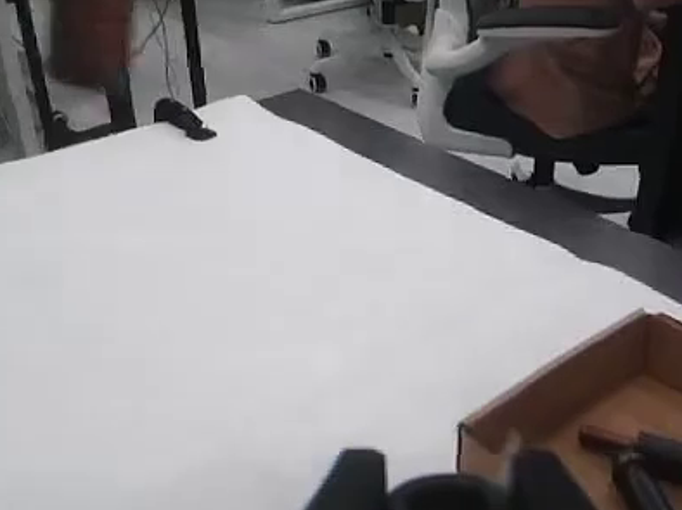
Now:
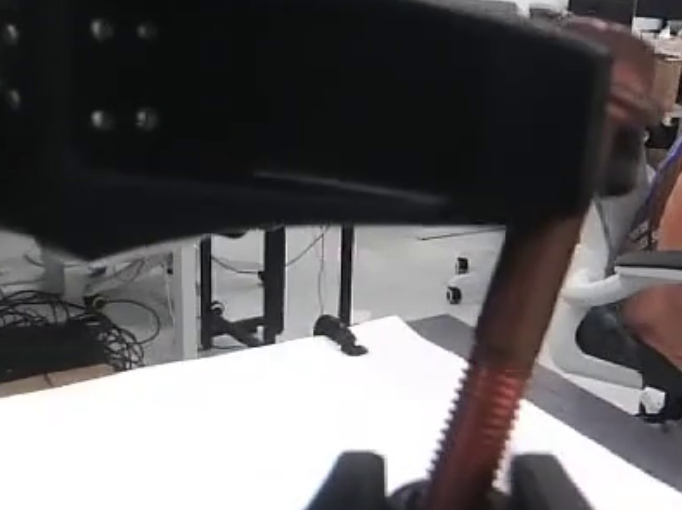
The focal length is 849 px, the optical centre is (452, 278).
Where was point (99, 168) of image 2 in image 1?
out of view
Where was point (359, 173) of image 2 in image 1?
moved
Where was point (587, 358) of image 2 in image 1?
[456, 132]
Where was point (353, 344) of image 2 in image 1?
[199, 128]
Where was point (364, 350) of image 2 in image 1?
[211, 133]
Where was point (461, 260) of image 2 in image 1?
[321, 42]
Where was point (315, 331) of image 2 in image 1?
[156, 117]
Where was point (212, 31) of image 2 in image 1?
out of view
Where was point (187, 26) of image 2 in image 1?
out of view
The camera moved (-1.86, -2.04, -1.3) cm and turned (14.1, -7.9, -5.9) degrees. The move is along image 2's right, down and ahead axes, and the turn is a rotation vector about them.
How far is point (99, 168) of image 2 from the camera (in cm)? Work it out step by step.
Same point in image 1: out of view, so can't triangulate
Depth by eye ≈ 10.8 cm
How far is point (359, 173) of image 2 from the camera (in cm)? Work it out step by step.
Same point in image 1: it moved, so can't triangulate
Depth by eye ≈ 10.4 cm
